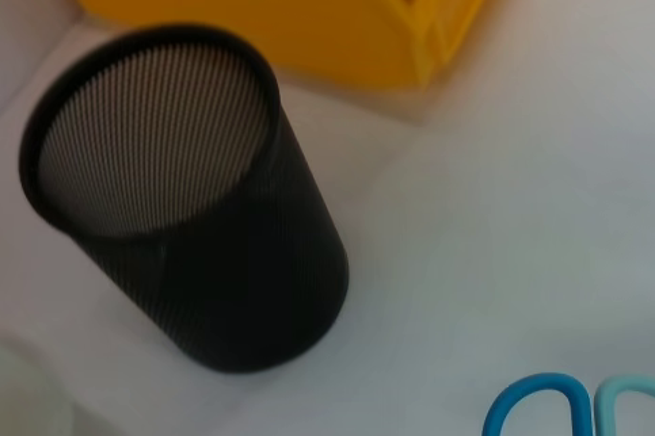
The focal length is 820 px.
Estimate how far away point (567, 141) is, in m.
0.345
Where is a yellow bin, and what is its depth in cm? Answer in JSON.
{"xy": [323, 15], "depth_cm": 32.6}
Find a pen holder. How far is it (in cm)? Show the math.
Position in the image: (160, 153)
Endpoints: (75, 65), (337, 313)
Apparent size = √((337 - 75)² + (313 - 65)²) = 361 px
Real size ≈ 12.4 cm
Distance from the camera = focal length × real size / apparent size = 820 × 12.4 / 361 = 28.2 cm
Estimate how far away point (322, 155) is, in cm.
36.2
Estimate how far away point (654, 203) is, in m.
0.324
